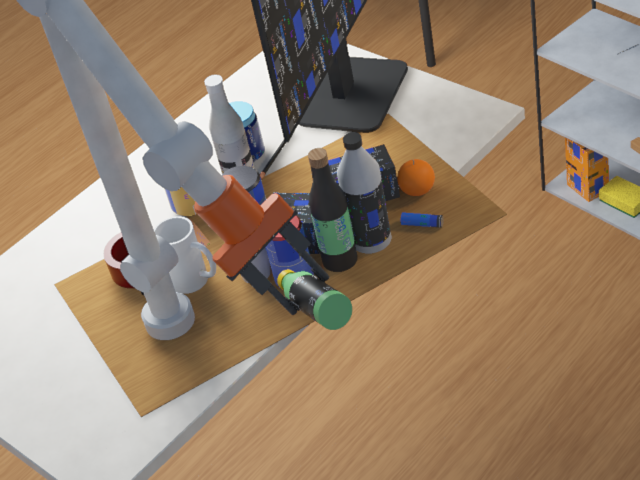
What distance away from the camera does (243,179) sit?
7.029ft

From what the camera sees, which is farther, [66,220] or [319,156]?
[66,220]

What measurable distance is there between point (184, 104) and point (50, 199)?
0.532 m

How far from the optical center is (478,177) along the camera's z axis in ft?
11.418

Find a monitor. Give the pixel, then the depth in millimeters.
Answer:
[315, 51], 2230 millimeters

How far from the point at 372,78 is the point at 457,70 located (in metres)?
1.440

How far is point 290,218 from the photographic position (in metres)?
1.705

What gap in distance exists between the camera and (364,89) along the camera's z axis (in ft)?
8.000

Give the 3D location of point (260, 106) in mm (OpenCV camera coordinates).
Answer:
(-116, -261, 2475)

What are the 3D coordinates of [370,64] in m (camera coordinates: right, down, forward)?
(0.099, -0.345, 2.495)

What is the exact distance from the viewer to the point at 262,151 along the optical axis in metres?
2.352

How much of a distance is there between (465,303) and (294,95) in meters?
1.137

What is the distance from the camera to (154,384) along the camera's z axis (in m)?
1.987

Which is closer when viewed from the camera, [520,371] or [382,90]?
[382,90]

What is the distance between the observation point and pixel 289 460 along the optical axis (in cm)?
288.4

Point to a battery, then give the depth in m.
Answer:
(422, 220), 2.133 m

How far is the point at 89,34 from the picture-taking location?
1612 mm

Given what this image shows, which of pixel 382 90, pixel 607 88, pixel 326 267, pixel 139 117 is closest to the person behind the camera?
pixel 139 117

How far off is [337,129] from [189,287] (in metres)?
0.459
